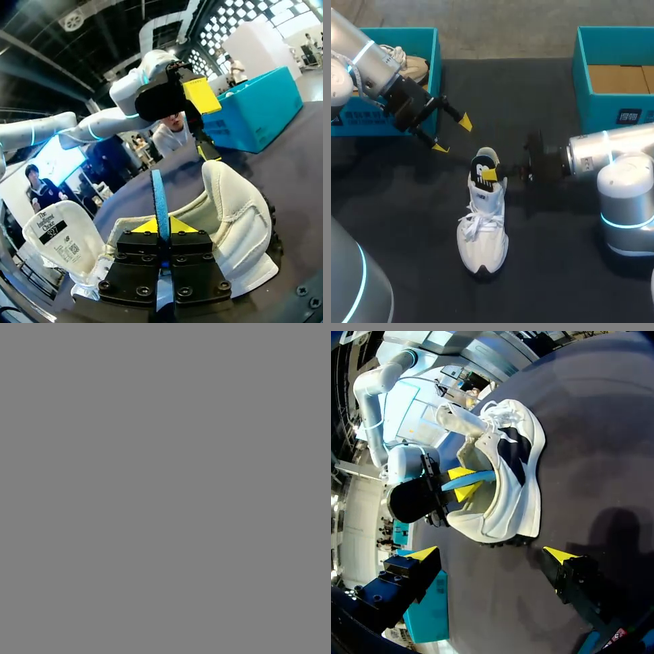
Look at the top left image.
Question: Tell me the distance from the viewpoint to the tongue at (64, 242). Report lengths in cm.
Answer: Approx. 10.2 cm.

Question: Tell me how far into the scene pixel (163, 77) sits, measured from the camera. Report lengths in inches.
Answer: Approx. 8.3 in.

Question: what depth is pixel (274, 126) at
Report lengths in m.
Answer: Approx. 0.245 m.

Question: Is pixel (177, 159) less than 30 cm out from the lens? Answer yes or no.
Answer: No.

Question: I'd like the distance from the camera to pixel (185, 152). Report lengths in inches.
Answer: Approx. 24.5 in.

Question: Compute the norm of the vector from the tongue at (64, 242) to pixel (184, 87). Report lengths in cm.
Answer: Approx. 20.1 cm.

